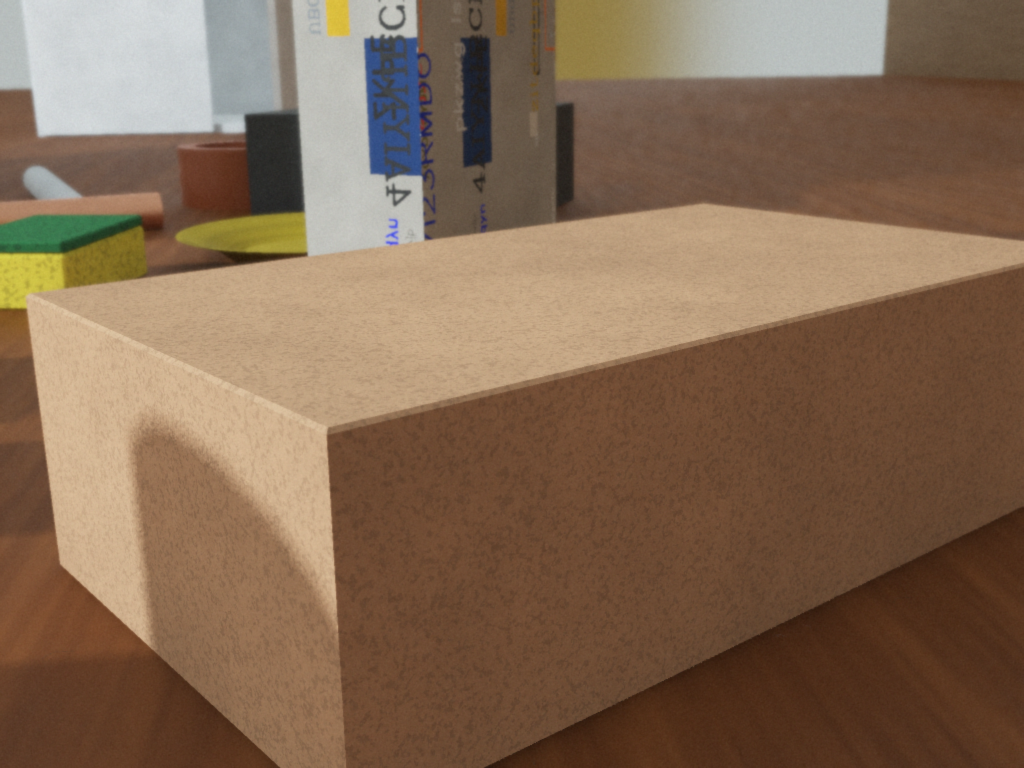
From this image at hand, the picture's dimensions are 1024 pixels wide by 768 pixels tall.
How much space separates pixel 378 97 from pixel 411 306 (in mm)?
257

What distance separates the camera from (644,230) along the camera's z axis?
0.350 m

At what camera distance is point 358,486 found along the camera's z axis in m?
0.175

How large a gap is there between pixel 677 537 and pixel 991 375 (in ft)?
0.372

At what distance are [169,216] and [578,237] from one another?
25.57 inches

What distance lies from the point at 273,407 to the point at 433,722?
0.059 metres

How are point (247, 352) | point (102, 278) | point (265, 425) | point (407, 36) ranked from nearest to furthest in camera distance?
point (265, 425)
point (247, 352)
point (407, 36)
point (102, 278)

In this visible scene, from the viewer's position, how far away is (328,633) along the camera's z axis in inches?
7.11

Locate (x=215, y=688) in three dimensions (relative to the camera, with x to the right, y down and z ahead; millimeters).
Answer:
(-56, 58, 222)

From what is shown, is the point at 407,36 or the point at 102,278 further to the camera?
the point at 102,278

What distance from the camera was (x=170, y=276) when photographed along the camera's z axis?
0.288 meters

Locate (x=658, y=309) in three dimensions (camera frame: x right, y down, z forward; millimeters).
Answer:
(31, -16, 244)

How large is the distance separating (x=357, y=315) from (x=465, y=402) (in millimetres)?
65

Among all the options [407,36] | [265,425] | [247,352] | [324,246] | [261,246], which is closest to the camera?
[265,425]

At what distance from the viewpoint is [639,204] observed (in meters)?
0.947

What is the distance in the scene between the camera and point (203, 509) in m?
0.210

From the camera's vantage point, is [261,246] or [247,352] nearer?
[247,352]

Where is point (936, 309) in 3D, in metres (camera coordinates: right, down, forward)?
(0.097, -0.017, 0.268)

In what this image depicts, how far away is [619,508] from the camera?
21.3cm

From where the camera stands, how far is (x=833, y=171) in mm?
1177

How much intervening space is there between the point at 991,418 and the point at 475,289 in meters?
0.136

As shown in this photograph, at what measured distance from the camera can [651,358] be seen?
0.689 feet
